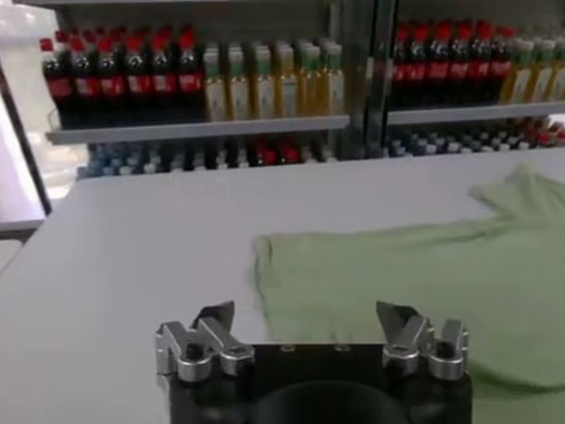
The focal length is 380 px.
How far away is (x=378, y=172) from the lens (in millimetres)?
648

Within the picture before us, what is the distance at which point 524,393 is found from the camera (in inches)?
11.39

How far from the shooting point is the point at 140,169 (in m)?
1.217

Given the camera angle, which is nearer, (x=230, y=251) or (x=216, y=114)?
(x=230, y=251)

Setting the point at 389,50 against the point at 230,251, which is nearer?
the point at 230,251

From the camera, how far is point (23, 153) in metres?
1.024

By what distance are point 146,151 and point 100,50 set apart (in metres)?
0.354

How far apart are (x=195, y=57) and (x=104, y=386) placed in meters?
0.975

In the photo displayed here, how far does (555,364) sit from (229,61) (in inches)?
41.32

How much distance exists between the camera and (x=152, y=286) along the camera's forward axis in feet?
1.331

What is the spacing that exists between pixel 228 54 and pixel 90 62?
0.384 metres

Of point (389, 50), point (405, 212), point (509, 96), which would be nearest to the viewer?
point (405, 212)

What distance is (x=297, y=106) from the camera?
1171 millimetres

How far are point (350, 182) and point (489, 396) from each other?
38.0 centimetres

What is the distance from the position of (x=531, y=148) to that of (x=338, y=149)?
706mm

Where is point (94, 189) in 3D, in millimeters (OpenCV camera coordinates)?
(-299, -36, 604)

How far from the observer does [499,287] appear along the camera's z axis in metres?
0.393

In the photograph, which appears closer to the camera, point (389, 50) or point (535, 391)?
point (535, 391)

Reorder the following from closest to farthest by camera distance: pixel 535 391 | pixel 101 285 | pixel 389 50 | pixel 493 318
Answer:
pixel 535 391
pixel 493 318
pixel 101 285
pixel 389 50

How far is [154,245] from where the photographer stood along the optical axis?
471mm

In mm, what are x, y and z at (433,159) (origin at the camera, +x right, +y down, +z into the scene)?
(276, -96, 693)

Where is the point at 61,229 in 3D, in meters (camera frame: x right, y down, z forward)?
(-0.295, 0.024, 0.505)

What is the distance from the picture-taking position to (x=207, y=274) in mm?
422
